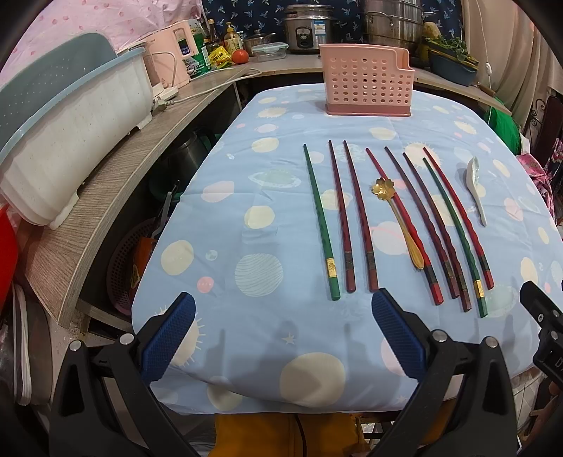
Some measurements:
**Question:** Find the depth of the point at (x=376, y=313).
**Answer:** 10.5 centimetres

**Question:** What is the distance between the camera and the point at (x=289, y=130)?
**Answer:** 35.2 centimetres

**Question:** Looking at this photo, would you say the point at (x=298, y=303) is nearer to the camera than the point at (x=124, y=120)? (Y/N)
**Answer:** Y

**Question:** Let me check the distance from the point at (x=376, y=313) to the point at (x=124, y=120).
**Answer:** 46.5 centimetres

